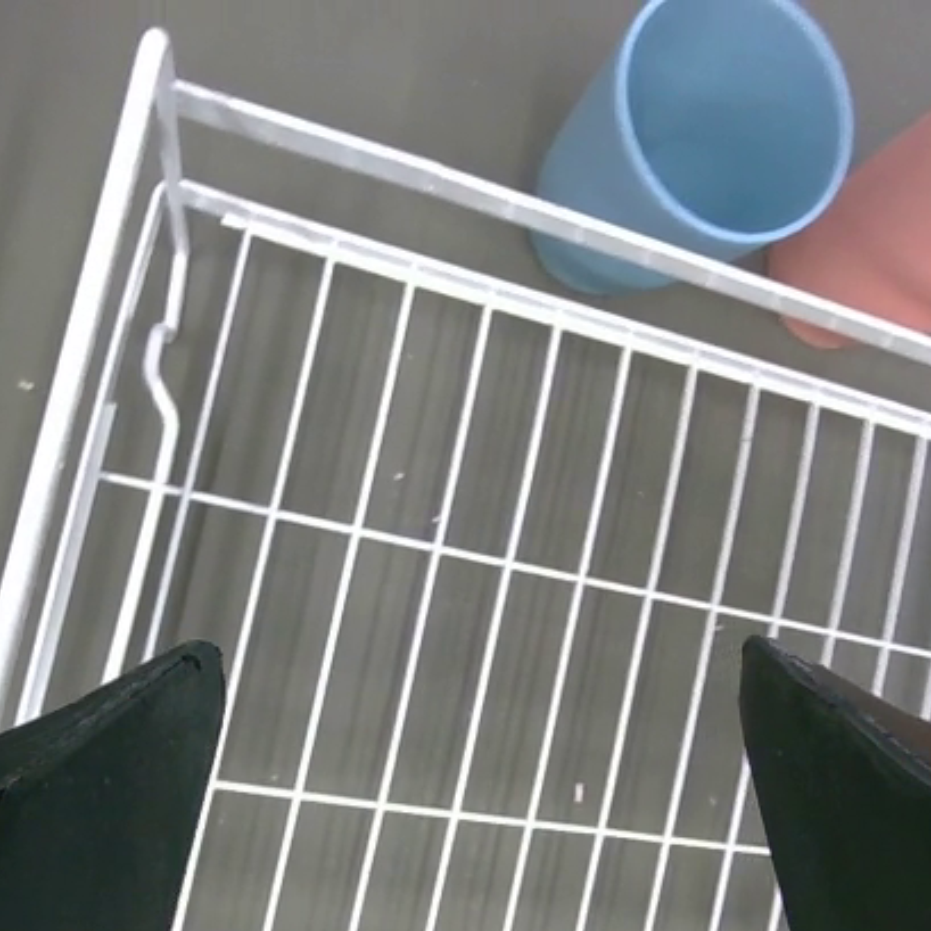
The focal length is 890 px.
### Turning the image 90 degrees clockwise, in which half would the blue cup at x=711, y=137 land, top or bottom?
Bottom

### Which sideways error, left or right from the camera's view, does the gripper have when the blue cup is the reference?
Left

